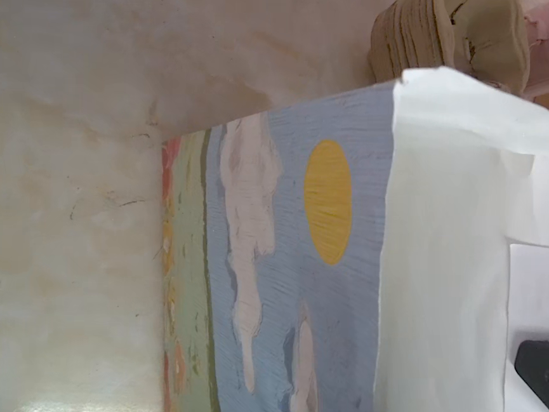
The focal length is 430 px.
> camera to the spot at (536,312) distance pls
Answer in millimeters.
172
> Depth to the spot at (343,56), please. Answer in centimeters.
41.7
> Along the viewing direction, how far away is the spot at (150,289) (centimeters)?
34.9
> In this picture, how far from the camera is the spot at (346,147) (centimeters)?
9.7
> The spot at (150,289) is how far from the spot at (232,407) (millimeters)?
191
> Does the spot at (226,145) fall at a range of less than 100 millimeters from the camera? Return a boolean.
False
